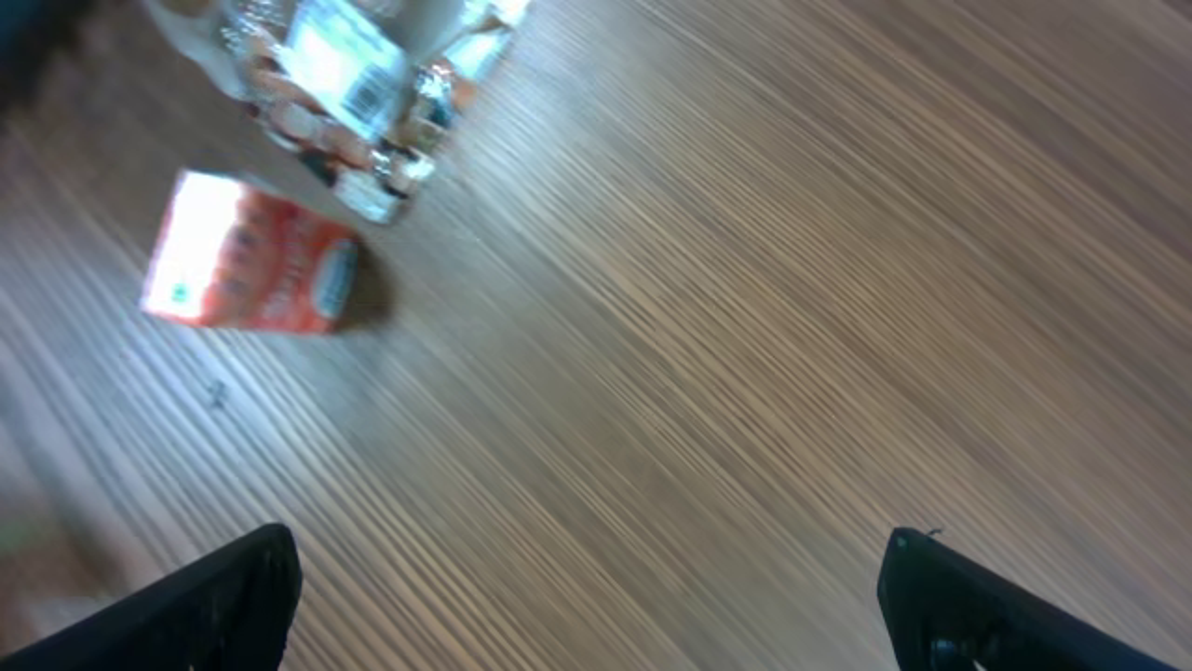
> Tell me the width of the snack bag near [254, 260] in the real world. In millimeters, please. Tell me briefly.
The snack bag near [254, 260] has a width of 49 mm.
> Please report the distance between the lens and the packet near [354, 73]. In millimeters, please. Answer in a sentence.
Measured from the camera, the packet near [354, 73] is 249 mm away.
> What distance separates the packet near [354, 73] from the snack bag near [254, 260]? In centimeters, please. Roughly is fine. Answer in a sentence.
Measured point to point, the packet near [354, 73] and the snack bag near [254, 260] are 9 cm apart.
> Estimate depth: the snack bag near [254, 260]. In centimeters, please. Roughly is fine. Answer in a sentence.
The snack bag near [254, 260] is at a depth of 21 cm.
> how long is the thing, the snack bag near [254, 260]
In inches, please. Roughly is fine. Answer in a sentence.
End to end, the snack bag near [254, 260] spans about 3 in.
